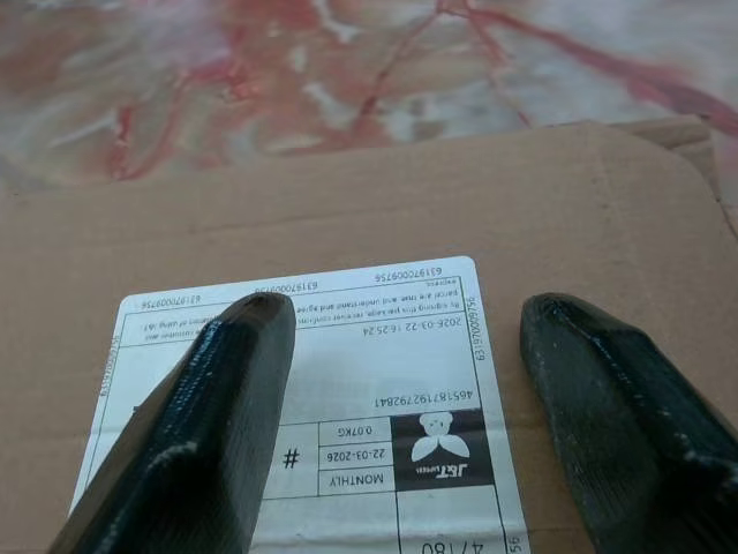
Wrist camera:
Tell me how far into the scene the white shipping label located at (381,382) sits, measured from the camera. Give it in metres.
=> ~0.118 meters
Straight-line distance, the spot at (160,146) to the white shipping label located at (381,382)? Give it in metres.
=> ~0.148 meters
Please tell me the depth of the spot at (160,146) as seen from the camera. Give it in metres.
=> ~0.199 meters
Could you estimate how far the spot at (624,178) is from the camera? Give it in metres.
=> ~0.146 meters
